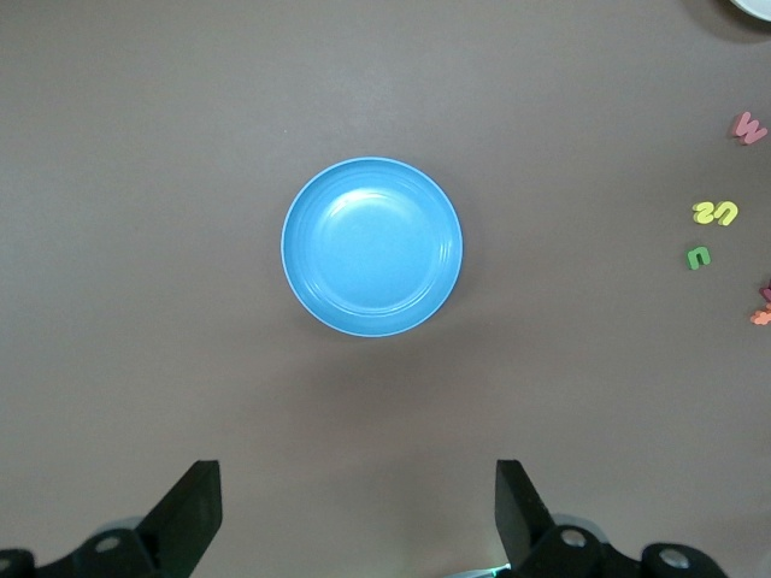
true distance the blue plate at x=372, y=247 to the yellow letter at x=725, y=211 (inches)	16
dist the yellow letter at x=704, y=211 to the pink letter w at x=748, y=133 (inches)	4
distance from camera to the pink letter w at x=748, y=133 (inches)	20
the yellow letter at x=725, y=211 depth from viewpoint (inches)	21
